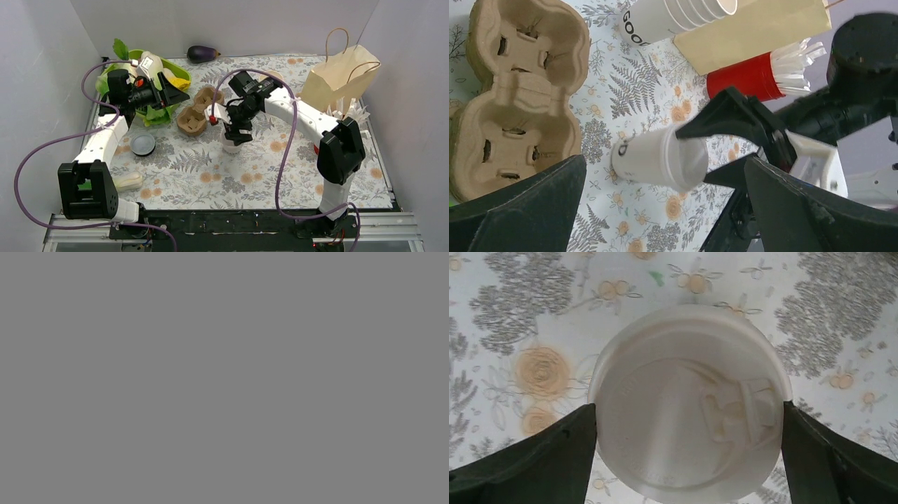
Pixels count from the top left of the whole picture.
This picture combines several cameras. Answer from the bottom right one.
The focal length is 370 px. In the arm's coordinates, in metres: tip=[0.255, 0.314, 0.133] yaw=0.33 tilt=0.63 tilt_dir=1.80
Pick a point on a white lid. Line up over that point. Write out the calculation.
White lid: at (666, 390)
Where the gripper would land: (689, 412)
Gap right in the picture ≈ -0.010 m
Gap up in the picture ≈ 0.009 m
Picture right, in the arm's axes = (cos(yaw), sin(yaw)) = (cos(0.33), sin(0.33)) = (0.946, 0.324)
Picture up, in the arm's axes = (-sin(yaw), cos(yaw)) = (-0.324, 0.946)
Move = gap right · picture right + gap up · picture up = -0.010 · (0.946, 0.324) + 0.009 · (-0.324, 0.946) = (-0.012, 0.005) m
Target = tip + move = (0.255, 0.314) + (-0.012, 0.005) = (0.243, 0.319) m
Length of the move = √((-0.012)² + 0.005²) = 0.013 m
Lined up to begin with (within 0.02 m)? 0.013 < 0.02, so yes
